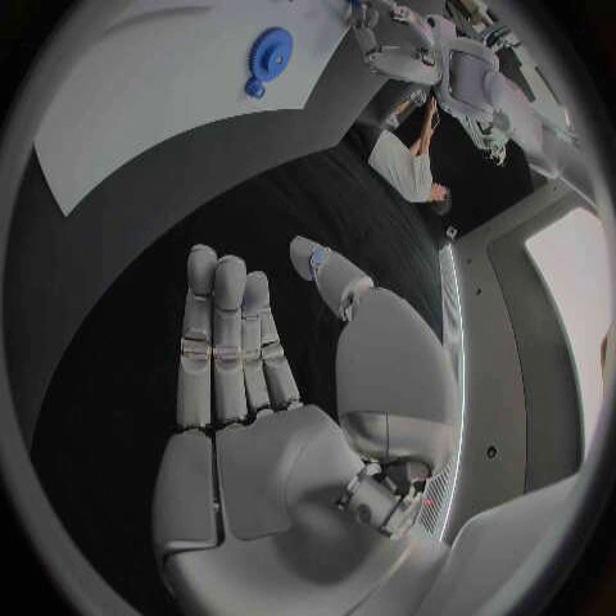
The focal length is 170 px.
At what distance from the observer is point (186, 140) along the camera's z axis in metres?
0.14

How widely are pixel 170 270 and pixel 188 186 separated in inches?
4.42

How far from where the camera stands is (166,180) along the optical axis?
0.16 m

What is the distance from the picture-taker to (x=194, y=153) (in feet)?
0.55

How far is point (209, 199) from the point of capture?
28.2 cm

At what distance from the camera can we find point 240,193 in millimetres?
356

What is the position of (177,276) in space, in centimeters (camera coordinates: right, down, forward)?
(-21.1, -4.1, 24.1)

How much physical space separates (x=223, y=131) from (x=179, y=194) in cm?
10.0

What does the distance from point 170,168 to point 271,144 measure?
0.769 feet

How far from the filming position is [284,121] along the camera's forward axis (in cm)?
27.0

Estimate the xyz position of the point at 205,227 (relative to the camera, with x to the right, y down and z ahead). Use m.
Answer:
(-0.188, -0.123, 0.288)

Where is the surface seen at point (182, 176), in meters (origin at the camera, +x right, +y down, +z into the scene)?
(-0.170, -0.148, 0.181)

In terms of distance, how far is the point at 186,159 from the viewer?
0.542 ft

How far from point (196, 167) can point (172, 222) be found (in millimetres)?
91

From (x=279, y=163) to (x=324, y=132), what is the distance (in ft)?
0.66

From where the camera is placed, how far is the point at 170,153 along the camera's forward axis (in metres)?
0.14

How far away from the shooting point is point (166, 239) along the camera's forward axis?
230mm
